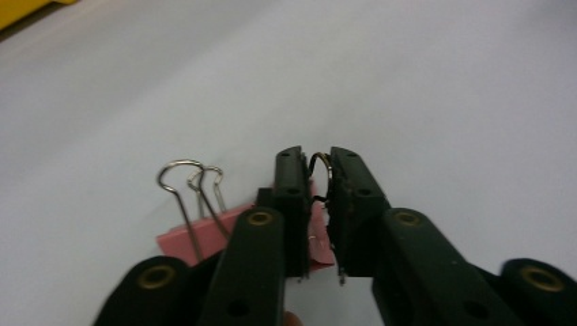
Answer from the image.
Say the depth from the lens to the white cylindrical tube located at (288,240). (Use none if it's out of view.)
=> none
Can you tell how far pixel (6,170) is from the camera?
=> 16.7cm
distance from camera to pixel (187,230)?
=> 10.5cm
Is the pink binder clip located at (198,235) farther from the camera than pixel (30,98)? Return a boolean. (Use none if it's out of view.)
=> False
